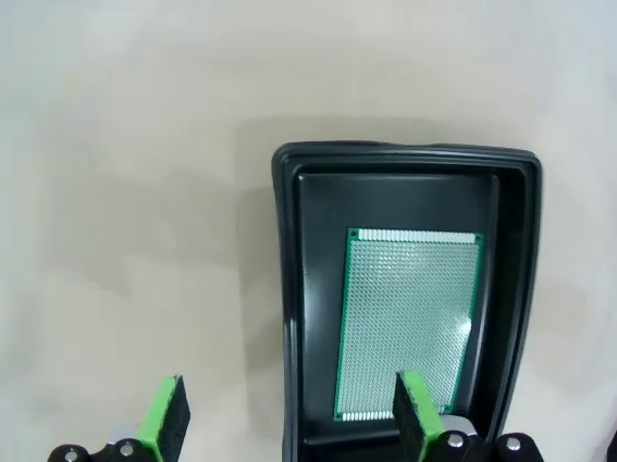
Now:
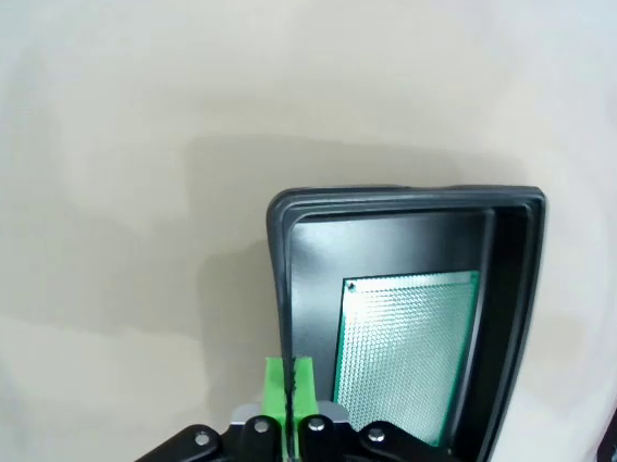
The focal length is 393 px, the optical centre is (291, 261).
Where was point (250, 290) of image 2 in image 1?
[262, 227]
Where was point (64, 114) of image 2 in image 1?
[115, 72]
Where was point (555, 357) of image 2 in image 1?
[561, 332]
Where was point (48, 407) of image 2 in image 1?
[72, 330]
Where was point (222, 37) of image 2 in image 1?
[247, 14]
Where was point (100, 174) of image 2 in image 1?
[141, 120]
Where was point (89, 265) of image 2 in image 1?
[125, 197]
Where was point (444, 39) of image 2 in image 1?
[441, 19]
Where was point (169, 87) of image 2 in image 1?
[202, 52]
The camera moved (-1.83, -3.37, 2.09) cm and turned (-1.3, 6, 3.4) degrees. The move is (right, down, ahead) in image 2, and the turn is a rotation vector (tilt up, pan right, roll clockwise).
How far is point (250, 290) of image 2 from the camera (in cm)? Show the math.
Same point in image 1: (262, 227)
Lens distortion: small
With the camera's turn undone = (262, 227) rotated by (1.3, -6, -3.4) degrees = (218, 221)
Parallax in y = 221 - 290 = -69 px
Pixels from centre = 221 - 261 = -40 px
Depth = (focal length * move down - pixels from centre * move ahead) / parallax = (393 * (-3.37) - (-40) * 2.09) / (-69) = (-1324.41 - (-83.6)) / (-69) = -1240.81 / (-69) = 18.0 cm
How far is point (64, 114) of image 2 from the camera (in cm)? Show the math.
Same point in image 1: (115, 72)
Lens distortion: too large to triangulate
Estimated depth ≈ 14.0 cm
